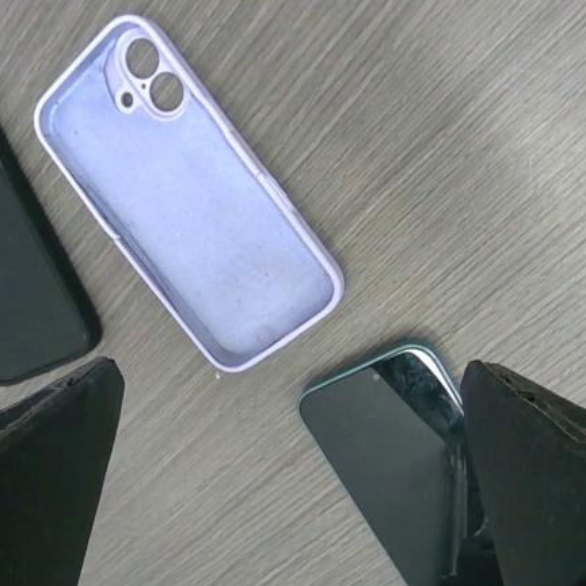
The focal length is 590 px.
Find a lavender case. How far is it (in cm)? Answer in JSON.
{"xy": [178, 190], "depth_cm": 26.3}
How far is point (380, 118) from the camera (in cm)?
23.7
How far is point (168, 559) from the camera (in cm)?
32.7
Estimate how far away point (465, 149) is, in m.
0.233
